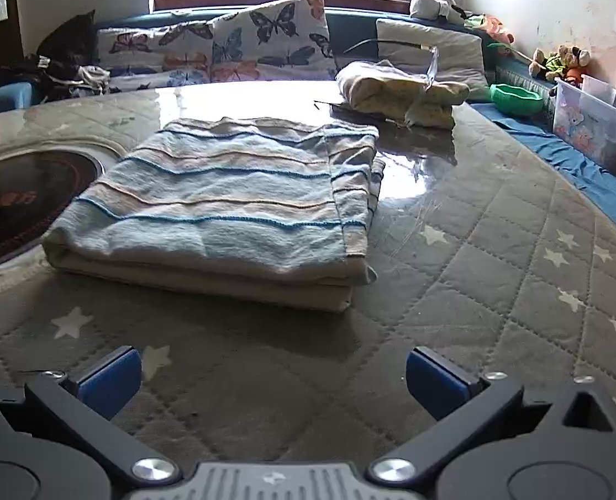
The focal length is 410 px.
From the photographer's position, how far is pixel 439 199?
32.8 cm

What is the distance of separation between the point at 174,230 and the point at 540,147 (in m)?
1.53

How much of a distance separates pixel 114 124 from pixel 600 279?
533 millimetres

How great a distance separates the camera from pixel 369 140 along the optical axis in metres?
0.30

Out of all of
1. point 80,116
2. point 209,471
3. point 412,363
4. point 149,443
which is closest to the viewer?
point 209,471

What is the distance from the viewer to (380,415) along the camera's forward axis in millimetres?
169

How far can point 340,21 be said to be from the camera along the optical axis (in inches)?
71.60

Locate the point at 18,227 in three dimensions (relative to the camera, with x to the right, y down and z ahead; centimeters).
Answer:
(-23.2, -1.8, 27.1)

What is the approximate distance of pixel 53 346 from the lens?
0.18 metres

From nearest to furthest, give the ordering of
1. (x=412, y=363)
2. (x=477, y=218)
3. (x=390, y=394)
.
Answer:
1. (x=412, y=363)
2. (x=390, y=394)
3. (x=477, y=218)

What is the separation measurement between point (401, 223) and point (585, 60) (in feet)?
6.20

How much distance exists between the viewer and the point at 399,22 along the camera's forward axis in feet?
5.92

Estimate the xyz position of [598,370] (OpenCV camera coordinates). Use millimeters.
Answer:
(170, 68, 187)

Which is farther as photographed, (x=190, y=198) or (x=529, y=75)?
(x=529, y=75)

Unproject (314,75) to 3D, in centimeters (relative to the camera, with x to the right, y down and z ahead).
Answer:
(4.2, -81.6, 180.6)

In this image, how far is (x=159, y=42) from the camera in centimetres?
164.5

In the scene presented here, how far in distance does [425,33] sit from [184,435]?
2120 mm

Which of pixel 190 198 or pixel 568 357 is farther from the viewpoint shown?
pixel 190 198

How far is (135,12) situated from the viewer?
5.708ft

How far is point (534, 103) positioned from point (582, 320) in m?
1.74

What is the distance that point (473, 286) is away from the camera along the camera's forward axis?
24.2cm

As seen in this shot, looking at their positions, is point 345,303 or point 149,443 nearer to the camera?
point 149,443

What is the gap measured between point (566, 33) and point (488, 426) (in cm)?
227.0
